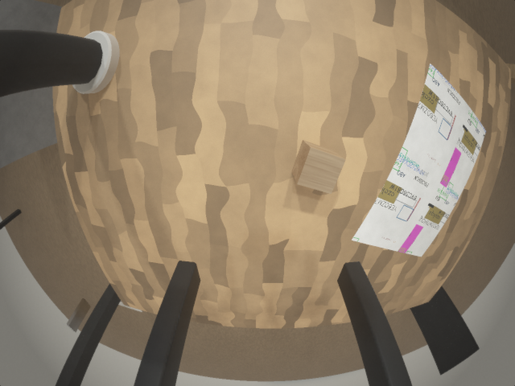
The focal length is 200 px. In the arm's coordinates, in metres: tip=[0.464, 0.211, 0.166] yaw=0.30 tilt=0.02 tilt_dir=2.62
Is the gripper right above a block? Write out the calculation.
Block: pixel (317, 167)
Going straight down, the gripper lands at: (266, 184)
Gap right in the picture ≈ 0.049 m
Gap up in the picture ≈ 0.036 m
Picture right, in the arm's axes = (cos(yaw), sin(yaw)) = (cos(0.30), sin(0.30)) = (0.955, 0.296)
Picture up, in the arm's axes = (-sin(yaw), cos(yaw)) = (-0.296, 0.955)
Move = gap right · picture right + gap up · picture up = 0.049 · (0.955, 0.296) + 0.036 · (-0.296, 0.955) = (0.036, 0.049) m
Target = tip + move = (0.464, 0.211) + (0.036, 0.049) = (0.500, 0.260) m
Length of the move = √(0.036² + 0.049²) = 0.061 m
Lined up (within 0.02 m)? 0.061 ≥ 0.02, so no
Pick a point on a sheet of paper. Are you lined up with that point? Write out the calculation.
Sheet of paper: pixel (426, 172)
Going straight down, the gripper lands at: (266, 184)
Gap right in the picture ≈ 0.248 m
Gap up in the picture ≈ 0.029 m
Picture right, in the arm's axes = (cos(yaw), sin(yaw)) = (cos(0.30), sin(0.30)) = (0.955, 0.296)
Picture up, in the arm's axes = (-sin(yaw), cos(yaw)) = (-0.296, 0.955)
Move = gap right · picture right + gap up · picture up = 0.248 · (0.955, 0.296) + 0.029 · (-0.296, 0.955) = (0.228, 0.101) m
Target = tip + move = (0.464, 0.211) + (0.228, 0.101) = (0.692, 0.312) m
Length of the move = √(0.228² + 0.101²) = 0.249 m
Lined up (within 0.02 m)? 0.249 ≥ 0.02, so no
